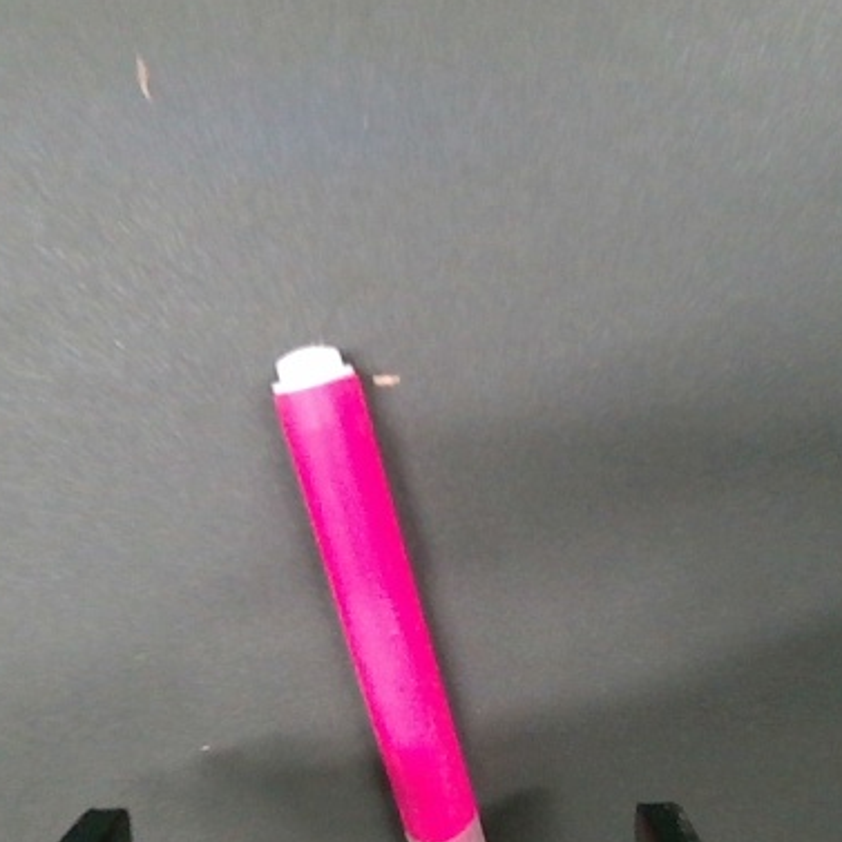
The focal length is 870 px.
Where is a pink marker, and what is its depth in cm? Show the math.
Position in the image: (380, 639)
Endpoints: (357, 680), (437, 658)
Size in the image = √((437 − 357)² + (680 − 658)²) = 83 px
Actual size ≈ 1.6 cm
Distance = focal length × actual size ÷ size in the image = 870 × 1.6 ÷ 83 = 16.8 cm
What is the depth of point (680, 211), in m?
0.168
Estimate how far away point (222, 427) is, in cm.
17.3
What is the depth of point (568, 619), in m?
0.183
